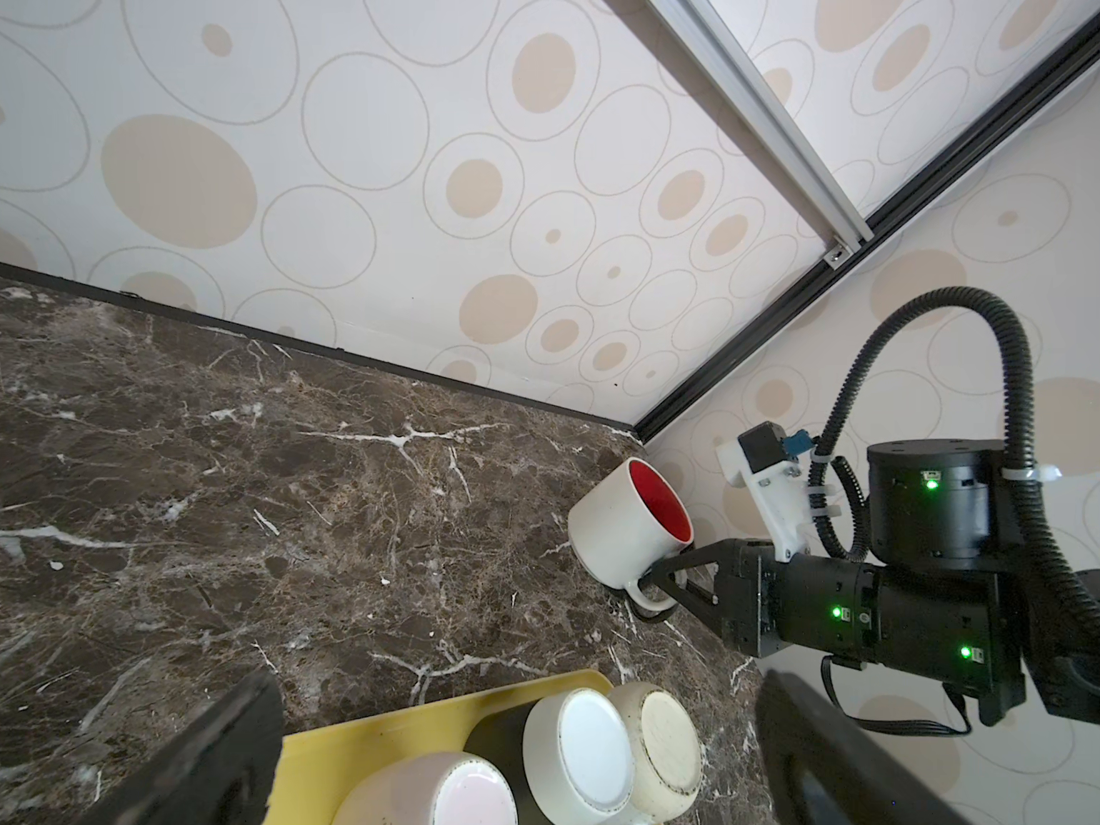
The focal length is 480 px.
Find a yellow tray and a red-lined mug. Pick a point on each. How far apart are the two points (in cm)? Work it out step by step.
Yellow tray: pixel (330, 757), depth ~ 30.9 cm
Red-lined mug: pixel (630, 528), depth ~ 39.4 cm
Gap in the image plane ~ 24.5 cm
Depth gap = 39.4 - 30.9 = 8.5 cm
Distance = sqrt(gap in the image plane**2 + depth gap**2) = sqrt(24.5**2 + 8.5**2) = 25.9 cm
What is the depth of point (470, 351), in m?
0.653
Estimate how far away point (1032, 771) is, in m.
0.526
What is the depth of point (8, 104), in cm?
32.7
